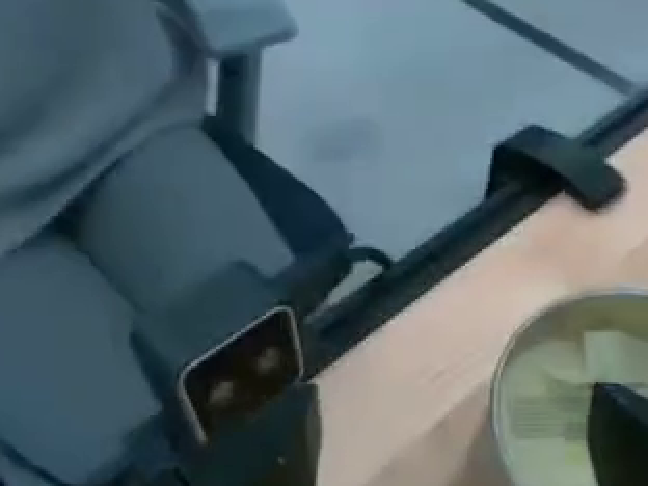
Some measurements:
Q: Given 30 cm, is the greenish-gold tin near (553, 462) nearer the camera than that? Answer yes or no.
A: yes
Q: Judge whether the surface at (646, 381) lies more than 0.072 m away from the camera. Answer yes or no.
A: yes
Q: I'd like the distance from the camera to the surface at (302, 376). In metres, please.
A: It's roughly 0.235 m from the lens.
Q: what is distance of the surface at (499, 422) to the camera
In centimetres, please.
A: It's about 13.4 cm away.
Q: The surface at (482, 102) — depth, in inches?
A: It's roughly 63.6 in from the lens.
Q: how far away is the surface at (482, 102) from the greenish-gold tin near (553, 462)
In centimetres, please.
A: Roughly 156.2 cm.
